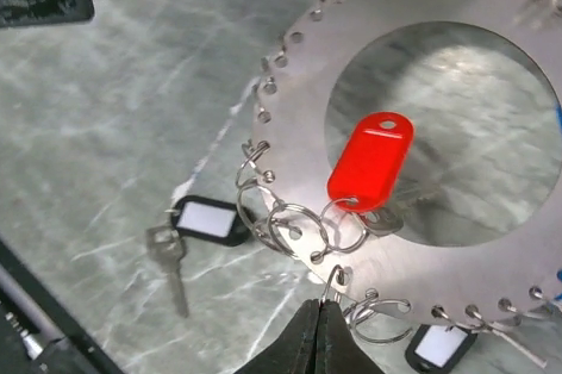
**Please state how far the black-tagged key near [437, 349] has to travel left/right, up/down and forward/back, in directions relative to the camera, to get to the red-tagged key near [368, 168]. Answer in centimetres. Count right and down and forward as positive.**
[-3.1, -6.8, -3.2]

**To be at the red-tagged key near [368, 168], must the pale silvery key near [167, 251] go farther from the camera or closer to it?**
closer

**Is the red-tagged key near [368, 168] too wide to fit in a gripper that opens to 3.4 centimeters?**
No

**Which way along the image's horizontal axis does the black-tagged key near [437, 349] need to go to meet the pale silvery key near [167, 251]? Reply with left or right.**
left

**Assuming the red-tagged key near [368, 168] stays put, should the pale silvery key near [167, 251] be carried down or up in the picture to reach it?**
up

